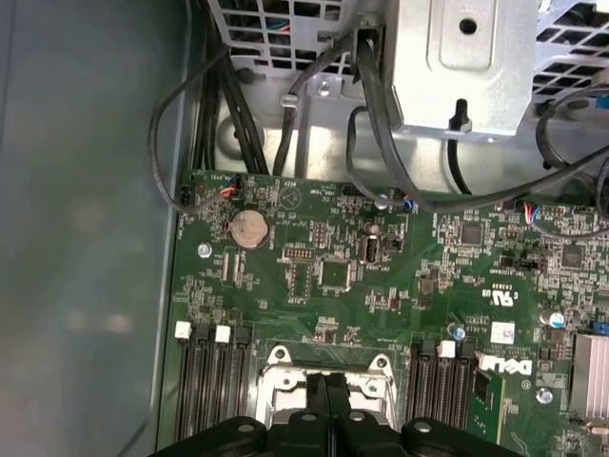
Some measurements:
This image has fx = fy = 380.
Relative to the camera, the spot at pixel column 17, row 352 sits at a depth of 0.10 meters.
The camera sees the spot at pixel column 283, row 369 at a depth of 0.20 meters.
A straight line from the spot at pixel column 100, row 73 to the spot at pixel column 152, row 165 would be 0.05 meters long.
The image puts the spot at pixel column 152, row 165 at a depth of 0.17 meters.
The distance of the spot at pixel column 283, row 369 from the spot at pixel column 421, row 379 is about 0.08 meters.
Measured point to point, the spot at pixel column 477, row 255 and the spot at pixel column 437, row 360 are 0.06 meters apart.
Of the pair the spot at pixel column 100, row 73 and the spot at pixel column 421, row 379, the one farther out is the spot at pixel column 421, row 379.
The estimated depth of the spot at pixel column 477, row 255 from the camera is 0.21 meters.
